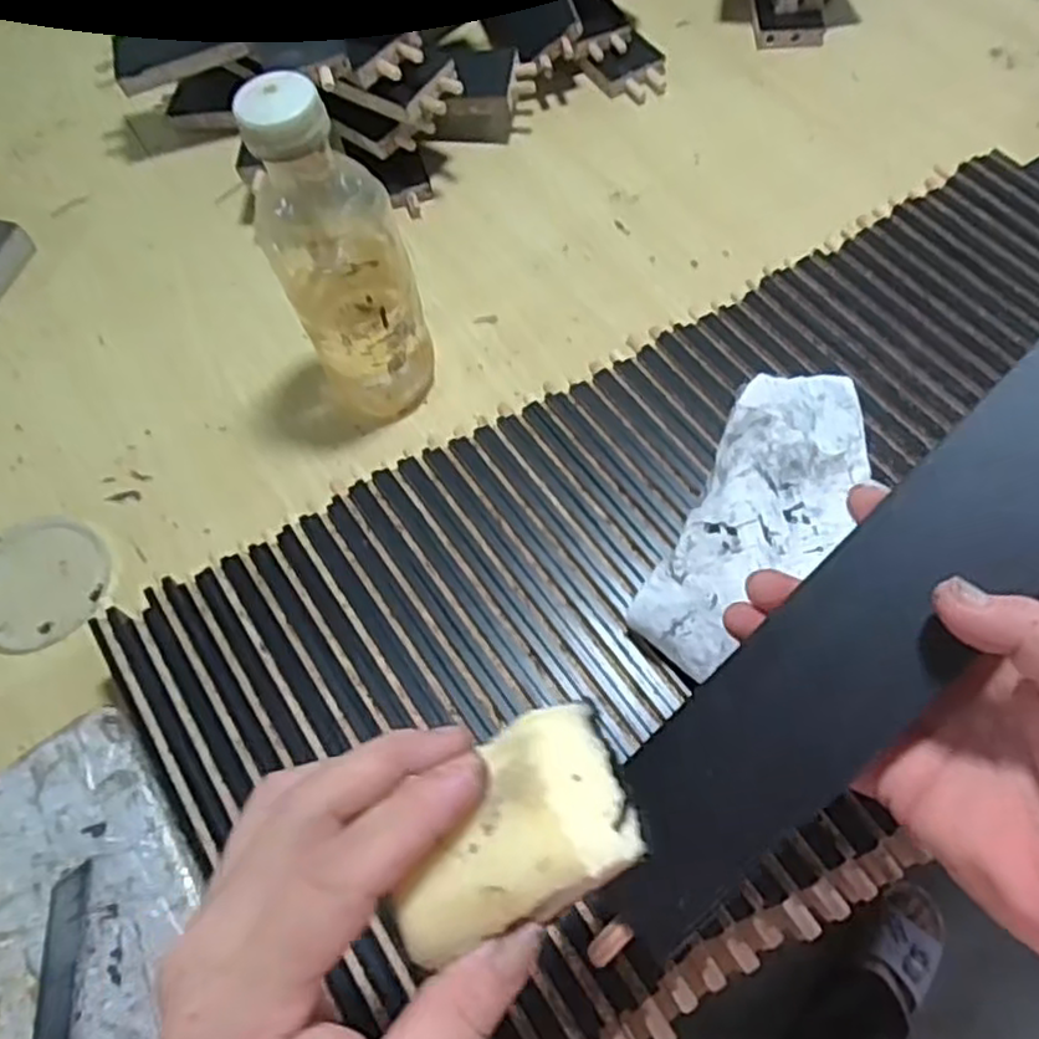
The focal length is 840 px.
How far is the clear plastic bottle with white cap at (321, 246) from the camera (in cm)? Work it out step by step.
Endpoints: (246, 81), (414, 409)
Real span: about 20.9 cm
Span in pixels = sqrt((414 - 246)^2 + (409 - 81)^2) = 369 px
Distance from the camera = focal length * real span / span in pixels = 840 * 20.9 / 369 = 47.6 cm
